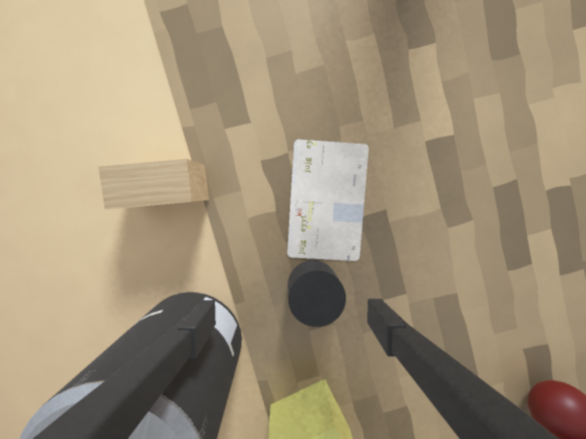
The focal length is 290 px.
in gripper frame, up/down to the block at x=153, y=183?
Looks like 69mm up.
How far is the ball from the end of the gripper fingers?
The gap is 208mm.
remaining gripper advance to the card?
62mm forward.
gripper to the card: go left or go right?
Right, judging by the image.
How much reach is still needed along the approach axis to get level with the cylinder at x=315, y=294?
Approximately 34mm.
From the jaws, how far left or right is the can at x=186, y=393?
Close to 44mm to the left.
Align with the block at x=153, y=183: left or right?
For the block at x=153, y=183, it's left.
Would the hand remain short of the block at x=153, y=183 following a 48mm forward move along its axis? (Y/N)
N.
